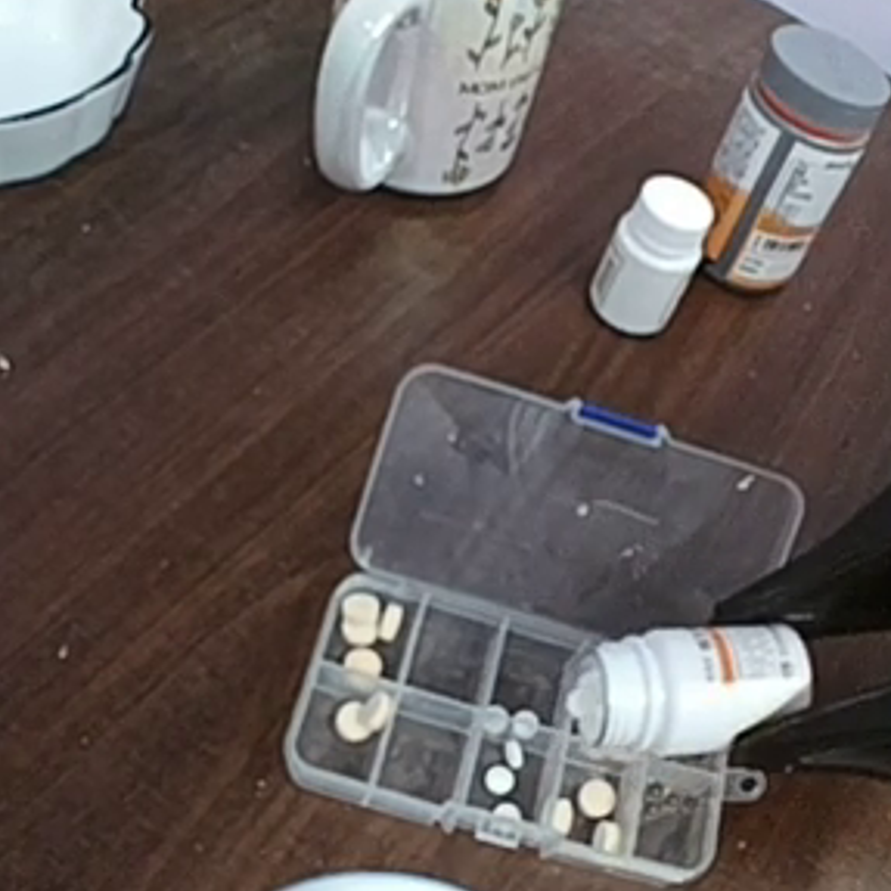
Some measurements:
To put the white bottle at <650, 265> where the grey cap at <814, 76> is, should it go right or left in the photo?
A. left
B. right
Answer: B. right
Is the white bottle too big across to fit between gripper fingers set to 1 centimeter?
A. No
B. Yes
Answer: B. Yes
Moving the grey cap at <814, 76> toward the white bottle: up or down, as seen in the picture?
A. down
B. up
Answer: A. down
